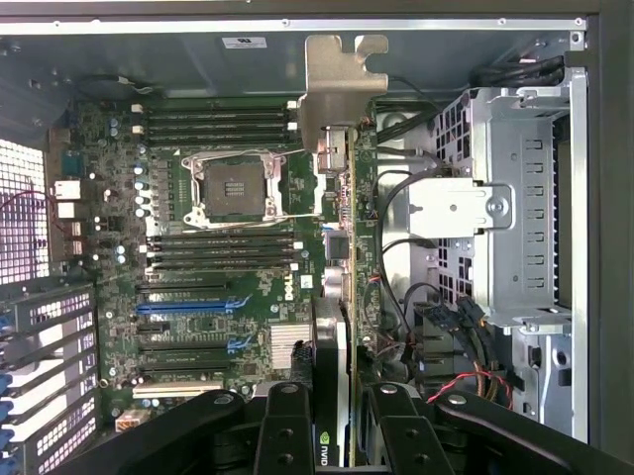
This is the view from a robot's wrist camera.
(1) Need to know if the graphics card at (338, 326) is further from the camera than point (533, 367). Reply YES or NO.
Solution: NO.
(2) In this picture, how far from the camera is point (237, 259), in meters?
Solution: Maybe 0.39 m.
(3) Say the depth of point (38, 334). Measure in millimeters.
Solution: Around 300 mm.
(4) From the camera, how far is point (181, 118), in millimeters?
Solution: It's roughly 382 mm from the lens.
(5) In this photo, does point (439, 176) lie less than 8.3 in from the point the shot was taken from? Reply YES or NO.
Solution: NO.
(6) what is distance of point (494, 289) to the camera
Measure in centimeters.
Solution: Approximately 32 cm.
